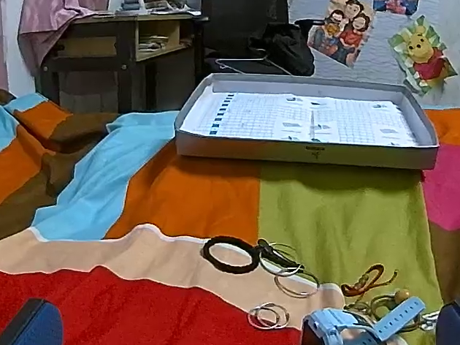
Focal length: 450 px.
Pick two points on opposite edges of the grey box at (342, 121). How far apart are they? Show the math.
True size ~ 36.9 cm
Edge pixels: (180, 112), (432, 127)
Apparent size = sqrt((432 - 180)**2 + (127 - 112)**2) = 252 px
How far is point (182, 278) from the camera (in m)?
0.413
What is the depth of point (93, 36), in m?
1.323
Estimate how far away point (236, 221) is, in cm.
50.3
